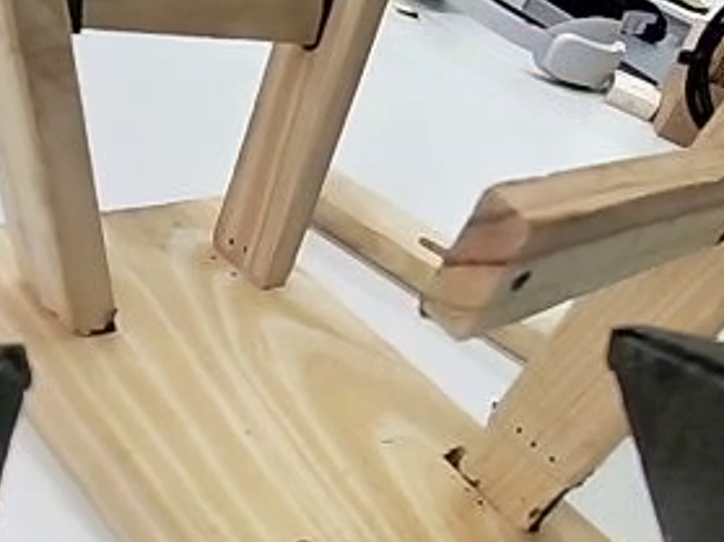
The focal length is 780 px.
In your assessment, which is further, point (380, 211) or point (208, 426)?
point (380, 211)

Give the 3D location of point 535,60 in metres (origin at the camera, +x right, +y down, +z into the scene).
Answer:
(0.178, -0.218, 0.865)

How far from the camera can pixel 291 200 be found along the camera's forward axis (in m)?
0.298

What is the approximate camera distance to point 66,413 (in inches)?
8.95

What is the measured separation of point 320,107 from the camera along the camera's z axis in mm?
284

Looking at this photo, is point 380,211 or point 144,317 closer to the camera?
point 144,317

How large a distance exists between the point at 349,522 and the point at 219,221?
14.2 centimetres

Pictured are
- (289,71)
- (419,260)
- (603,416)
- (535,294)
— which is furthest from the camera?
(419,260)

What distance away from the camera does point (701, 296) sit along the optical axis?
0.639 ft

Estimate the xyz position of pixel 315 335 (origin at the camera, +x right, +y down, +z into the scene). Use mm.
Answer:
(-18, 25, 299)

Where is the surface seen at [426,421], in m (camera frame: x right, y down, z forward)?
(0.023, 0.054, 0.281)

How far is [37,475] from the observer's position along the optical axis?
0.231 meters

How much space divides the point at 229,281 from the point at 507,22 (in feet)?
2.157

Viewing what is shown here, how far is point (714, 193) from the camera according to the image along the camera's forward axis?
0.182m

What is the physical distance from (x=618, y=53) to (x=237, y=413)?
72.2 cm

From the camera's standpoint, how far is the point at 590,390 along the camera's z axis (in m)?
0.210

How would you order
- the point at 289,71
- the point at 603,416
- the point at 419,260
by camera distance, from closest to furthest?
the point at 603,416, the point at 289,71, the point at 419,260

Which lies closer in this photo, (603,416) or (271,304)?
(603,416)

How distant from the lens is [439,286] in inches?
5.41

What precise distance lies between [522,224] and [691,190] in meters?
0.064

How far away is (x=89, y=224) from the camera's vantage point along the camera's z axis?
231mm

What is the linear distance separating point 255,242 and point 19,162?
0.109m

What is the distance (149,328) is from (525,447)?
0.130m
